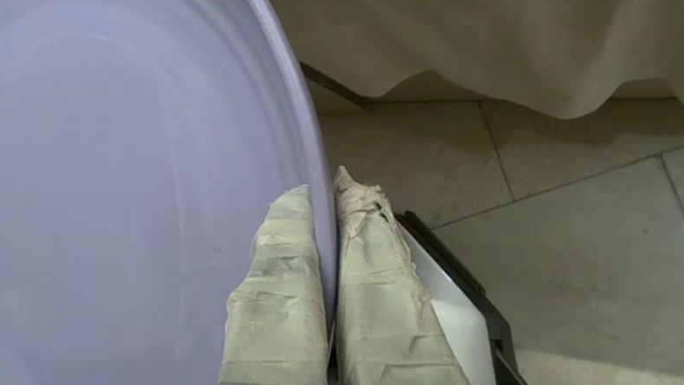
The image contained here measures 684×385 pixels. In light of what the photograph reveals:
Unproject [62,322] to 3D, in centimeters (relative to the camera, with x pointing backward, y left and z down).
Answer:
(-18.1, 9.6, 4.4)

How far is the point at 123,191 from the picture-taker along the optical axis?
0.170m

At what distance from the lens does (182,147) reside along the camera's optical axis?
16.0cm

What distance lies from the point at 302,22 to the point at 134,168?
1.144ft

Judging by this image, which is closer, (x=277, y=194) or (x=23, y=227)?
(x=277, y=194)

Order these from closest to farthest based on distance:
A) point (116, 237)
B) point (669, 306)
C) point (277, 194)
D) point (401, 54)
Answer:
point (277, 194) < point (116, 237) < point (401, 54) < point (669, 306)

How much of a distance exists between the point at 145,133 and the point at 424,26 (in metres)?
0.341

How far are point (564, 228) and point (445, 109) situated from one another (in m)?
0.242

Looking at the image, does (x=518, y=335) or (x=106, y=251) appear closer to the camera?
(x=106, y=251)

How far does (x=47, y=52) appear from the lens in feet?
0.567

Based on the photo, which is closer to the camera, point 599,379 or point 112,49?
point 112,49

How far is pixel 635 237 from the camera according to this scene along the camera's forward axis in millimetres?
778

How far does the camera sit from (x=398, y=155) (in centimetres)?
90.9

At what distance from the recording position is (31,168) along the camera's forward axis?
0.593ft

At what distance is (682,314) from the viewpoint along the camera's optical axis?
2.466ft

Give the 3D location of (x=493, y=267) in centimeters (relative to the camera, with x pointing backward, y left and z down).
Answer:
(-84.4, -21.7, 11.1)

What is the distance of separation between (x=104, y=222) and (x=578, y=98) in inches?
17.92

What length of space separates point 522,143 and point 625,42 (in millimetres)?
392

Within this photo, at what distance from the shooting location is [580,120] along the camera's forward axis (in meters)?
0.813

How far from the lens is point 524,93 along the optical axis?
1.755ft

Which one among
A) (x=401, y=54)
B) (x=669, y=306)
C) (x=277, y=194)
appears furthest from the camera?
(x=669, y=306)

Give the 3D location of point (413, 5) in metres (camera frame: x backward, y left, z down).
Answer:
(-0.441, -0.052, -0.139)

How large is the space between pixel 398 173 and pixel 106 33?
2.492 ft
